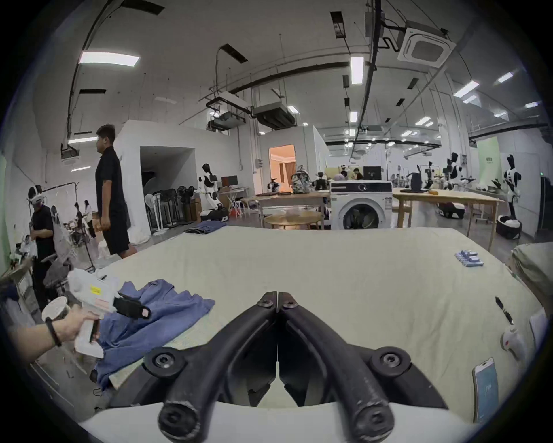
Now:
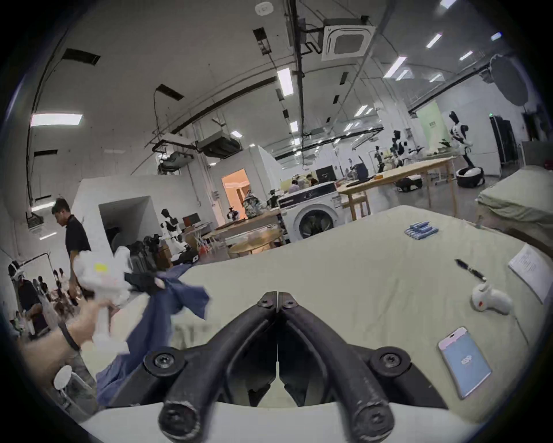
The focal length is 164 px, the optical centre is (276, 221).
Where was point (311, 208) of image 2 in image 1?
[362, 201]
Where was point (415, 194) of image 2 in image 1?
[454, 223]
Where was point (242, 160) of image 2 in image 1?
[294, 136]
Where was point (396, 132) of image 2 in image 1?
[453, 155]
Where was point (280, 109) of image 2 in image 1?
[342, 96]
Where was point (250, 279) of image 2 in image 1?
[294, 255]
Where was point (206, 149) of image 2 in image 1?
[261, 116]
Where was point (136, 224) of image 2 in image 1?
[174, 173]
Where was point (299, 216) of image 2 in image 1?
[347, 205]
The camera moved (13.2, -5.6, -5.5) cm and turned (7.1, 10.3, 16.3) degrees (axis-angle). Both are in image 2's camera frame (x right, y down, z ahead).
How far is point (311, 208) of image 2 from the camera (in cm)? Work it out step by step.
Same point in image 1: (362, 201)
Lens distortion: too large to triangulate
Depth ≈ 155.5 cm
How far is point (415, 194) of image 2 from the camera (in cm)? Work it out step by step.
Same point in image 1: (454, 223)
Lens distortion: too large to triangulate
Depth ≈ 285.9 cm
